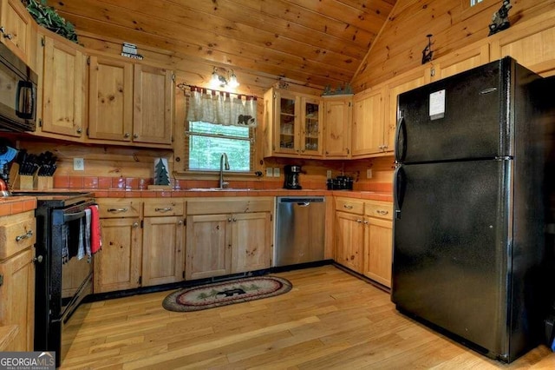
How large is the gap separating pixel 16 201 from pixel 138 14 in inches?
92.5

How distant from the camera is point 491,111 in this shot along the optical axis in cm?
148

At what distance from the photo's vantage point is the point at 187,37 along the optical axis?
114 inches

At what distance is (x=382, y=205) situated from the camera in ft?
8.30

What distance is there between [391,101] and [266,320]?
103 inches

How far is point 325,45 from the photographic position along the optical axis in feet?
11.1

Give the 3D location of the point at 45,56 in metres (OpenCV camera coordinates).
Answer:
(-1.92, -1.06, 2.09)

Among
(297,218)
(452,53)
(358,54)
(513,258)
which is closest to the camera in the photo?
(513,258)

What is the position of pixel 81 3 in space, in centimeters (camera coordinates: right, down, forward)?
(-188, -174, 243)

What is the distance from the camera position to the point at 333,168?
3969 millimetres

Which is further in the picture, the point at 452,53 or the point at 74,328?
the point at 452,53

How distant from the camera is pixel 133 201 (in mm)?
2281

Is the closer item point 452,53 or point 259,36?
point 452,53

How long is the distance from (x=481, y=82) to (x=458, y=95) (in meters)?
0.13

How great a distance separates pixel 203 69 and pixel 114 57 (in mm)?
972

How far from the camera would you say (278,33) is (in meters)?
3.13

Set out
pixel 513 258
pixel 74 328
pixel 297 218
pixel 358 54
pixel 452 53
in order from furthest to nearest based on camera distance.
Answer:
1. pixel 358 54
2. pixel 297 218
3. pixel 452 53
4. pixel 74 328
5. pixel 513 258

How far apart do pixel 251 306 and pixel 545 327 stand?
201 cm

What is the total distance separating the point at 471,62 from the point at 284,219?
227cm

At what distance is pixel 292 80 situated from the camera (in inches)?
146

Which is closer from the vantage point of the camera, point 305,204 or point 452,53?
point 452,53

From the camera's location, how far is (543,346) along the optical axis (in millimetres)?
1642

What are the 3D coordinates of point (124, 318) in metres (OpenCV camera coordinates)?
(-1.17, 1.02, 1.93)
